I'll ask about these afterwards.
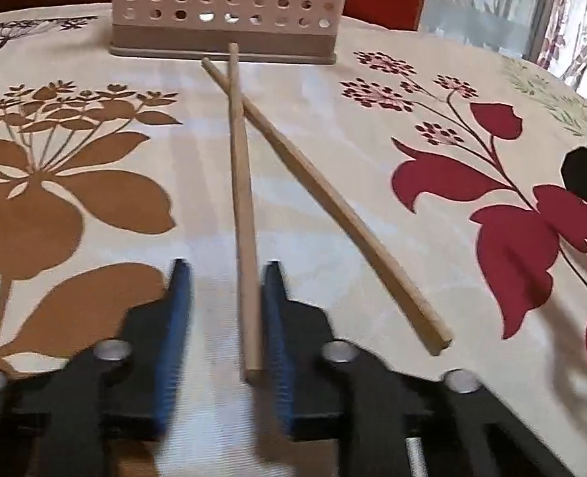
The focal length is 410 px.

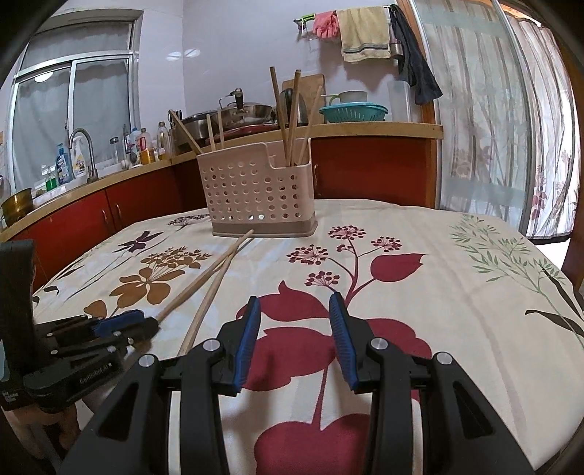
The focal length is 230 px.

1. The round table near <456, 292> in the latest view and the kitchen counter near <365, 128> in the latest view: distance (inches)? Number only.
19.5
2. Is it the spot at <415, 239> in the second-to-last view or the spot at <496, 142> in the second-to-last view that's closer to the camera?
spot at <415, 239> in the second-to-last view
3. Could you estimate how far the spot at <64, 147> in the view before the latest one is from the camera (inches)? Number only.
6.7
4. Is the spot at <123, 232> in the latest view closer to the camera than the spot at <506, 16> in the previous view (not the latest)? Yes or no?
yes
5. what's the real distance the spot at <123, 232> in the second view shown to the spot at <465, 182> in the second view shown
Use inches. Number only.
64.2
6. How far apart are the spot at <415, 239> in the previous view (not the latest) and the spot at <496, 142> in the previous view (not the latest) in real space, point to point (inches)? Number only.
5.8
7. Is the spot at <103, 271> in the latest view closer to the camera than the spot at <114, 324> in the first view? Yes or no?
no
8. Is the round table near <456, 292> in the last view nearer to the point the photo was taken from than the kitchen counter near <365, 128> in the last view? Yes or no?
yes
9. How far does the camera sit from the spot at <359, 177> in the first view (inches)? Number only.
7.7
